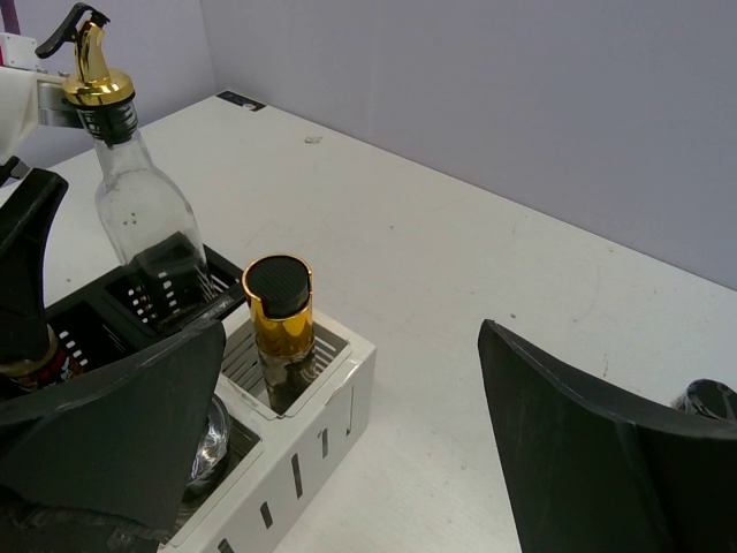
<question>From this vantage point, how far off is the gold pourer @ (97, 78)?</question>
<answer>Around 238 millimetres.</answer>
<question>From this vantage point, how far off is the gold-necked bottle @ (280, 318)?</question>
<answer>Around 285 millimetres.</answer>
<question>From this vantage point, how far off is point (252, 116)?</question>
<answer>Around 842 millimetres.</answer>
